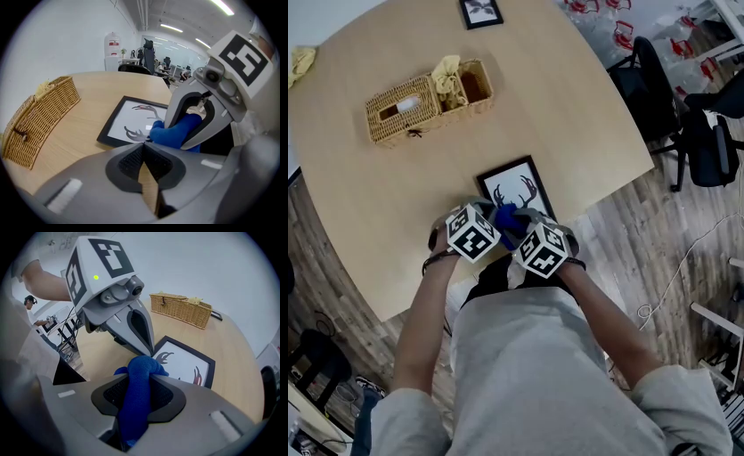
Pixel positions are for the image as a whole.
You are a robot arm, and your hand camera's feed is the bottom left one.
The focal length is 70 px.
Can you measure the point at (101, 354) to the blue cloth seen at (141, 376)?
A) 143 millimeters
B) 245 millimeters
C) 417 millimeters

A

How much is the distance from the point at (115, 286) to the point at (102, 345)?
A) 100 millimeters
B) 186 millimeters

B

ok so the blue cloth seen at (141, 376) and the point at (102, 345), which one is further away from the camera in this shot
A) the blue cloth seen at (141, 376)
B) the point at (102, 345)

B

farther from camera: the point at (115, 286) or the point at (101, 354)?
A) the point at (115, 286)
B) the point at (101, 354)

B

